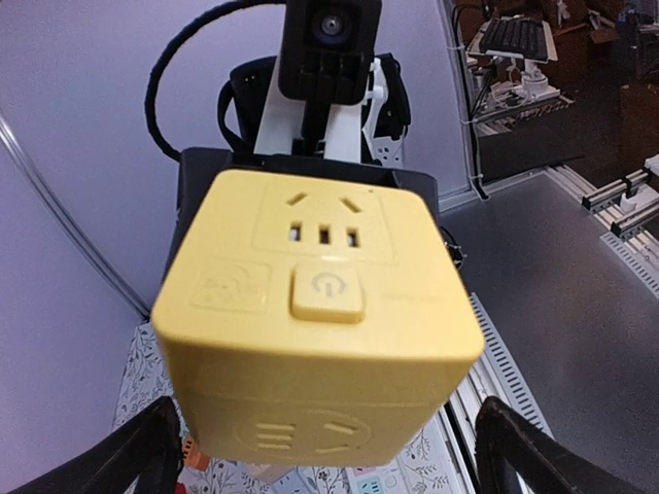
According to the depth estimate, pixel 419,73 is 694 mm from the camera.
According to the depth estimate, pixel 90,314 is 752 mm from the camera.
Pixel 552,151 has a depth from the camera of 884 mm.
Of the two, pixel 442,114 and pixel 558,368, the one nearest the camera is pixel 558,368.
